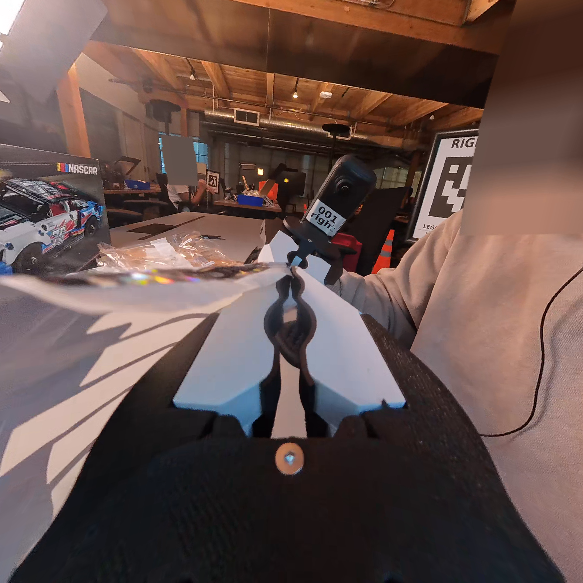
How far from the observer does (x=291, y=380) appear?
343 millimetres

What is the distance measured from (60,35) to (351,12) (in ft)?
13.553

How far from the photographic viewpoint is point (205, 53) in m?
3.105

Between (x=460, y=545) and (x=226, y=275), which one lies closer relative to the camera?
(x=460, y=545)

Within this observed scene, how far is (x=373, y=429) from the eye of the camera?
0.195 feet

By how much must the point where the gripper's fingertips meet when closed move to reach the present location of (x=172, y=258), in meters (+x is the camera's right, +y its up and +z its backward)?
(-0.299, 0.068, -0.463)

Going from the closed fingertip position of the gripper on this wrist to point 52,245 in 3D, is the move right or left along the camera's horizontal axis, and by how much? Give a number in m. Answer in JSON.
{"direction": "left", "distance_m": 0.502}

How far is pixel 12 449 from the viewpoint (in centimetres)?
21.9

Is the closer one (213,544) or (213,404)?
(213,544)

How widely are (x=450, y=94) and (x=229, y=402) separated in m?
4.991

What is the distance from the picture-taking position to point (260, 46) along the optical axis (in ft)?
10.115

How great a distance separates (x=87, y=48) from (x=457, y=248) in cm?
684.3

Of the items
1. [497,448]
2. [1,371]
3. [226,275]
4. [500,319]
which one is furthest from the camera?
[1,371]

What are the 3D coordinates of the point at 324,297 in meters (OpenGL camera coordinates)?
(0.014, -0.003, -0.105)

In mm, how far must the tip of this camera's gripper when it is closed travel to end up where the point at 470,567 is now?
131

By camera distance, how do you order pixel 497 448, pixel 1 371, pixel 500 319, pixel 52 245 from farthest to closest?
pixel 52 245
pixel 1 371
pixel 500 319
pixel 497 448

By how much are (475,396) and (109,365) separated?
42.1cm

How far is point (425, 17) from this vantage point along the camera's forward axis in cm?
307.6

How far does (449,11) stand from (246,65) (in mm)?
2643

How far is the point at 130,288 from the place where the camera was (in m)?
0.081

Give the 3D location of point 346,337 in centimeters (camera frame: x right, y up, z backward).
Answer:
(1.9, -1.6, -8.5)

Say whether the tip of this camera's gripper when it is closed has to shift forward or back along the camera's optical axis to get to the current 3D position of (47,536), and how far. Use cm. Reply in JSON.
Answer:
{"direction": "back", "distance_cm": 10.9}

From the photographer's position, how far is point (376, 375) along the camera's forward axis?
0.237ft

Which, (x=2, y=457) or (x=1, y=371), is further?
(x=1, y=371)

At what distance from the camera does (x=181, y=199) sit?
294.4cm

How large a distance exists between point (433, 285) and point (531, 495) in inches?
9.78

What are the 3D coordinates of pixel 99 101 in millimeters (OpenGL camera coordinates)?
(-3475, 3442, -4426)
